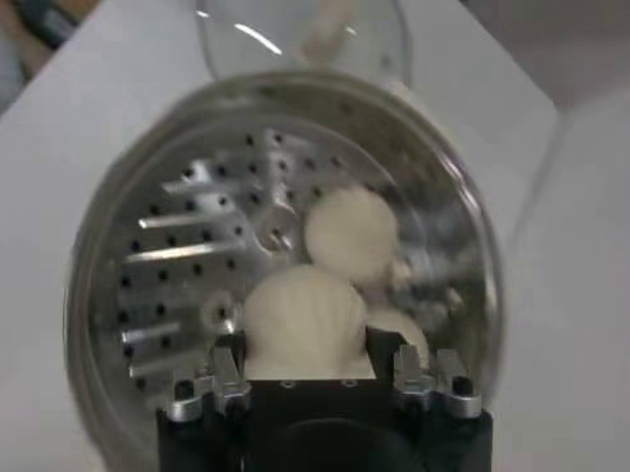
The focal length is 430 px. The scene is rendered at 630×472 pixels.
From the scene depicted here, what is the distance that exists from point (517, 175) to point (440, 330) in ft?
1.274

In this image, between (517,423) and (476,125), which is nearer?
(517,423)

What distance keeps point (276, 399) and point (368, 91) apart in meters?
0.214

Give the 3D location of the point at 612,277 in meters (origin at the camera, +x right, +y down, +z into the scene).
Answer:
(0.330, 0.046, 0.488)

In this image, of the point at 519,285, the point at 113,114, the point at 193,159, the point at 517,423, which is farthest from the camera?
the point at 519,285

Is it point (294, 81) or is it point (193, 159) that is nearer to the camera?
point (294, 81)

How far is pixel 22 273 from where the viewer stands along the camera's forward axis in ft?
1.236

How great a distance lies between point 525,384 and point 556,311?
9.4 cm

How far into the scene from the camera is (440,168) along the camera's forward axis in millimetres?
322

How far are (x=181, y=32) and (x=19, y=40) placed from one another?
89.7cm

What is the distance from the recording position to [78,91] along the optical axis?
412 millimetres

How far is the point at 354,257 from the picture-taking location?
0.312 m

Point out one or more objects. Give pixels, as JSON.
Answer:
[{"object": "baozi", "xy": [302, 325]}]

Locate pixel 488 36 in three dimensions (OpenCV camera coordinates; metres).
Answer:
(0.256, -0.295, 0.645)

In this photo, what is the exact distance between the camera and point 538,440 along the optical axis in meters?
0.455

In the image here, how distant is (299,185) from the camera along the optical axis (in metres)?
0.340

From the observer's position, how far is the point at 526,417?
1.556ft

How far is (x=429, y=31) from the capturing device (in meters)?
0.596
